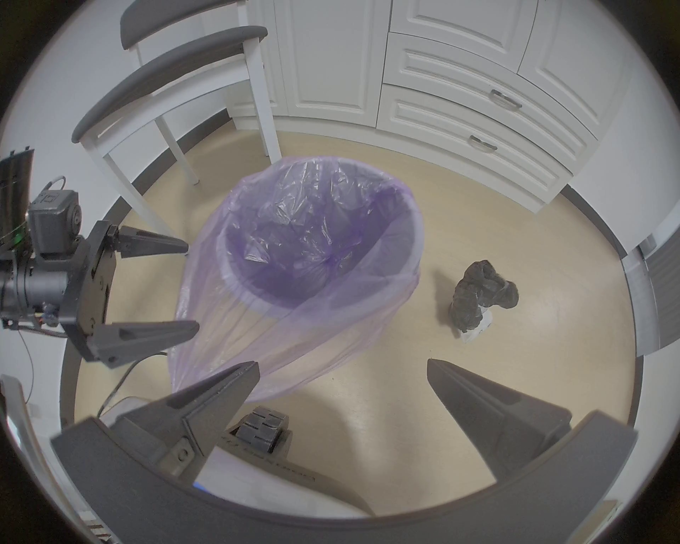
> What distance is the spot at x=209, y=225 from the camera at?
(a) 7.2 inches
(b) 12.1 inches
(a)
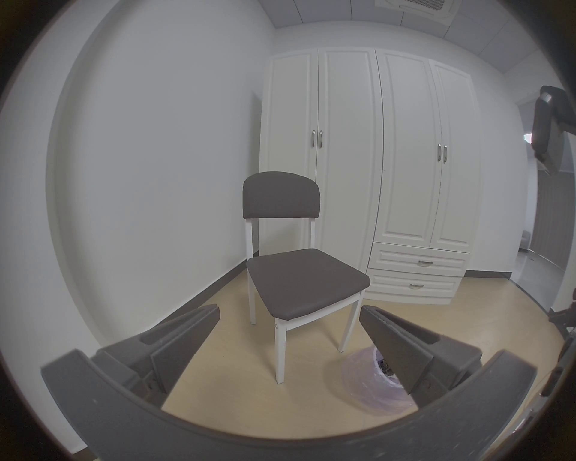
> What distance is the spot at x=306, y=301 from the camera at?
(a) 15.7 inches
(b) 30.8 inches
(a)
